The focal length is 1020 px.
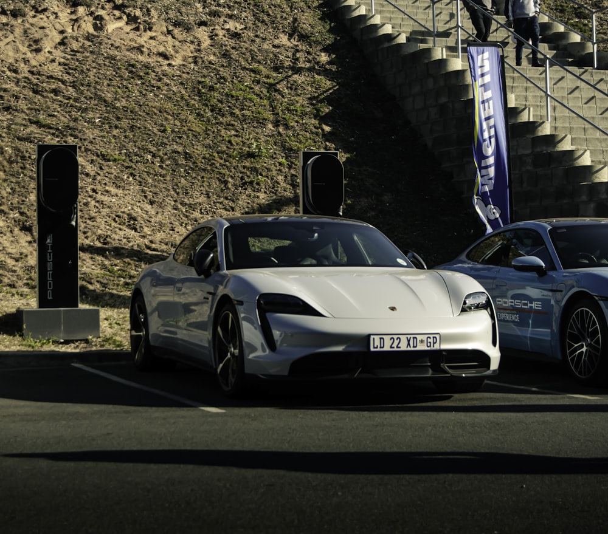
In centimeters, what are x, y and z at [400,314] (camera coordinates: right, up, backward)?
(72, -35, -755)

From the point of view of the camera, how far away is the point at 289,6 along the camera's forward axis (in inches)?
1107

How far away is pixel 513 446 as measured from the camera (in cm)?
607

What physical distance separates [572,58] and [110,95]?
37.1 feet

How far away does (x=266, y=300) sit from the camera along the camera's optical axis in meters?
7.55

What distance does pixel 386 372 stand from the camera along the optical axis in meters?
7.45

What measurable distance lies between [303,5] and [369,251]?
20.6m

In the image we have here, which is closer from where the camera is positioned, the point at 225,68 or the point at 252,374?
the point at 252,374

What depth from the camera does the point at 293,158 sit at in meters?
21.5

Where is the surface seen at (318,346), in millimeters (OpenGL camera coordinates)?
(103, -572, -7352)

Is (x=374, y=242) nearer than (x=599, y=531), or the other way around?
(x=599, y=531)

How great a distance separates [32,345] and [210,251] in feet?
13.7

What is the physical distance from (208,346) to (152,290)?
184 centimetres

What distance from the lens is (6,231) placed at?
17312 mm

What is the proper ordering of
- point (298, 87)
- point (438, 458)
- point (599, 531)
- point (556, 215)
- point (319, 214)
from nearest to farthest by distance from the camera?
point (599, 531) < point (438, 458) < point (319, 214) < point (556, 215) < point (298, 87)

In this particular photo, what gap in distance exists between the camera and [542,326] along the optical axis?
9.64 metres

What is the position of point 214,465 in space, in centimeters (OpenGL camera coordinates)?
(-48, -107, -549)

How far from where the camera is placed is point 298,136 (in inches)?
882

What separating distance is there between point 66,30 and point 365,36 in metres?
7.45

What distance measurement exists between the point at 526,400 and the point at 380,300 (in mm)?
1548

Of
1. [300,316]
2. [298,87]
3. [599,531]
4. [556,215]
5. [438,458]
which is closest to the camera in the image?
[599,531]

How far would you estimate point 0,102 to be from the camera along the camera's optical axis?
2134cm
